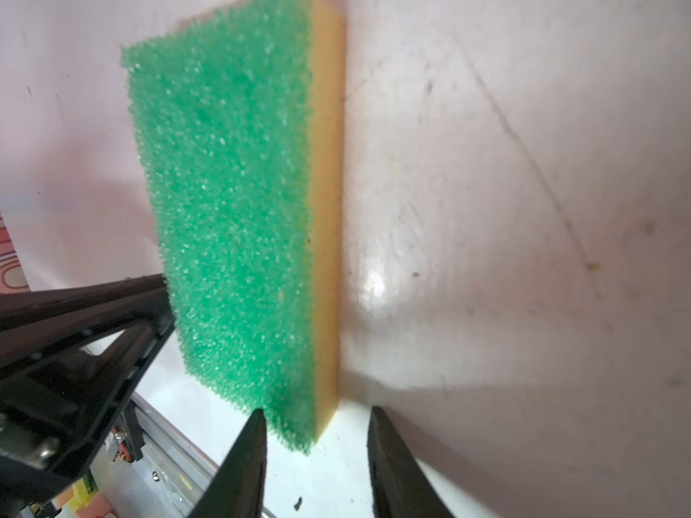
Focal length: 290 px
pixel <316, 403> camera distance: 3.8 inches
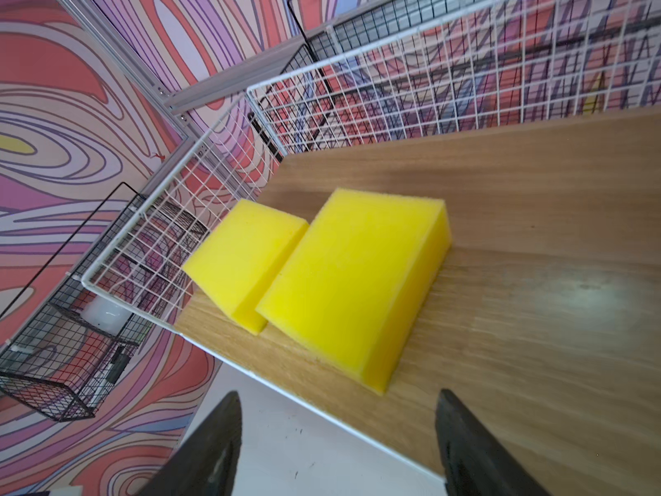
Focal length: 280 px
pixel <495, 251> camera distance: 5.5 inches
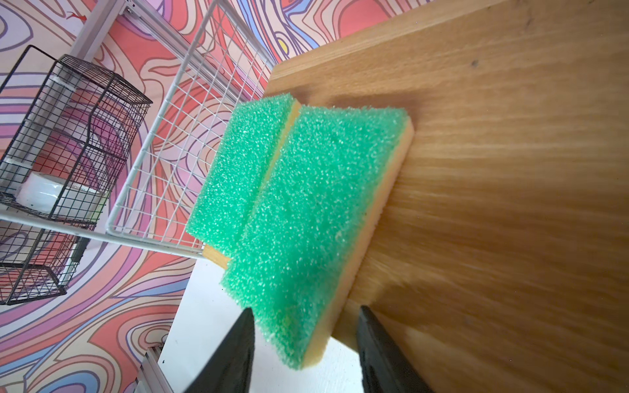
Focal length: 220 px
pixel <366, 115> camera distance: 4.1 inches
